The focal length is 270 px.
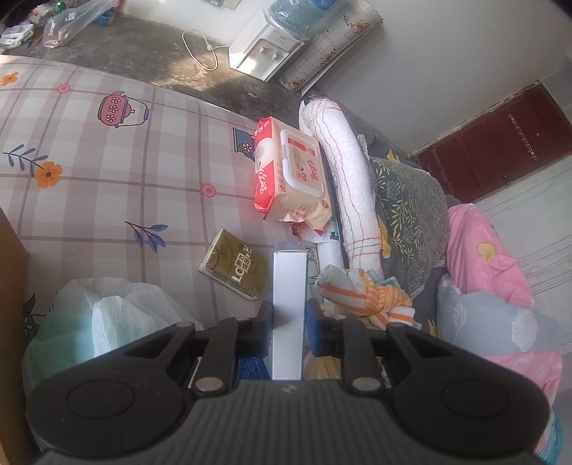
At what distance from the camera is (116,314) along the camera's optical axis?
0.452ft

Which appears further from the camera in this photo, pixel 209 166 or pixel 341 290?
pixel 209 166

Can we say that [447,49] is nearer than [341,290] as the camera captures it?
No

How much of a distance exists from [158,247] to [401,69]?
208.5cm

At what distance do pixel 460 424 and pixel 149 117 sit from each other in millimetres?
412

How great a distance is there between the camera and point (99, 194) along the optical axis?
23.5cm

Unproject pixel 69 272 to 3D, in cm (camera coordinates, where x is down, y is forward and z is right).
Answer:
(2.7, 19.2, -21.1)

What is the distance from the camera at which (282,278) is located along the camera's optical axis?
5.32 inches

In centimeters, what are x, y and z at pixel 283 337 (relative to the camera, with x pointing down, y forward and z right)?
(4.9, 13.5, -0.2)

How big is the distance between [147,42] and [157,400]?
152.0 centimetres

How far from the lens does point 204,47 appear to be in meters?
1.154

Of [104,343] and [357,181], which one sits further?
[357,181]

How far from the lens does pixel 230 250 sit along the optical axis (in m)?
0.290

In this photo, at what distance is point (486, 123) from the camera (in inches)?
75.57

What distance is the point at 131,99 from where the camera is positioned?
0.948 ft

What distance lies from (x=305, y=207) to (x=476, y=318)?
45.6cm

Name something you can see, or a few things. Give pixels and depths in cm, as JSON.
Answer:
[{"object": "flat white-and-blue cardboard box", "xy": [288, 304], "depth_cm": 13.5}]

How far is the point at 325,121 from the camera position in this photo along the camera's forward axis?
1.460 feet
